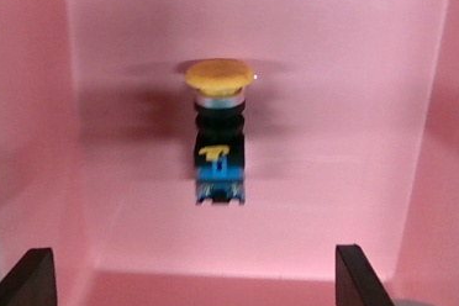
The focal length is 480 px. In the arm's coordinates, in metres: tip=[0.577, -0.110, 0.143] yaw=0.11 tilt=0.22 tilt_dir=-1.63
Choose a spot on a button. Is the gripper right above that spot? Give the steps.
Button: pixel (219, 136)
Going straight down, the gripper lands at: (213, 124)
Offset right in the image ≈ 0.003 m
Offset up in the image ≈ -0.007 m
Image right, in the arm's axes = (cos(yaw), sin(yaw)) = (cos(0.11), sin(0.11)) = (0.994, 0.110)
Image up, in the arm's axes = (-sin(yaw), cos(yaw)) = (-0.110, 0.994)
Move = offset right × image right + offset up × image up = 0.003 × (0.994, 0.110) + (-0.007) × (-0.110, 0.994) = (0.004, -0.007) m
Target = tip + move = (0.577, -0.110) + (0.004, -0.007) = (0.581, -0.117) m
Length of the move = √(0.004² + (-0.007)²) = 0.008 m
Lined up (within 0.02 m)? 0.008 < 0.02, so yes
